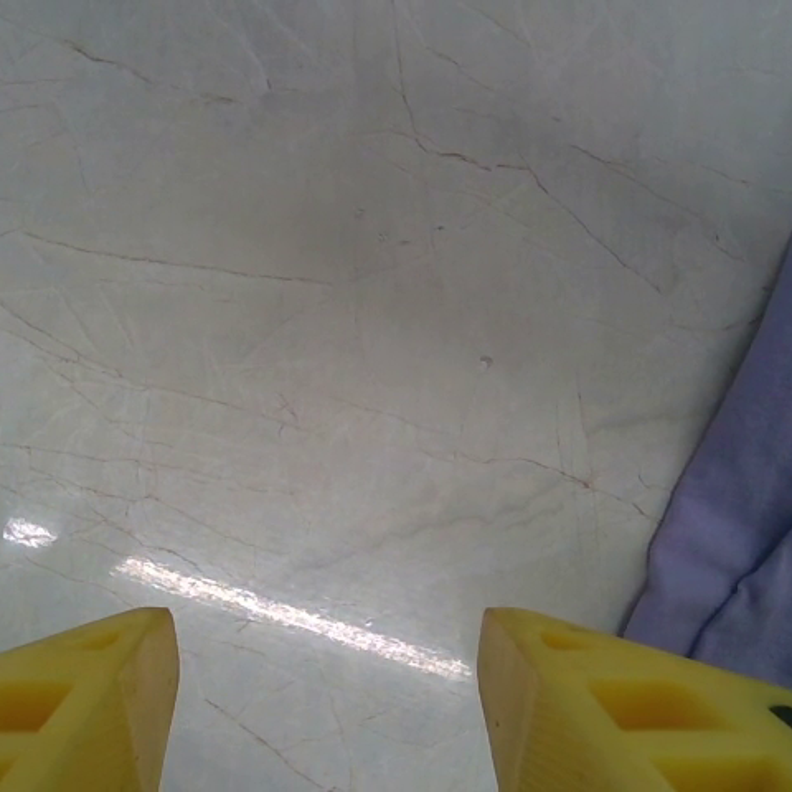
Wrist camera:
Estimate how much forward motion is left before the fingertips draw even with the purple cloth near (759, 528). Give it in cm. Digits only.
10.8

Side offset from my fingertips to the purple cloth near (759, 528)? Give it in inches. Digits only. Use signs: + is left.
-5.8

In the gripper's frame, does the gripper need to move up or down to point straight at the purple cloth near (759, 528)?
down

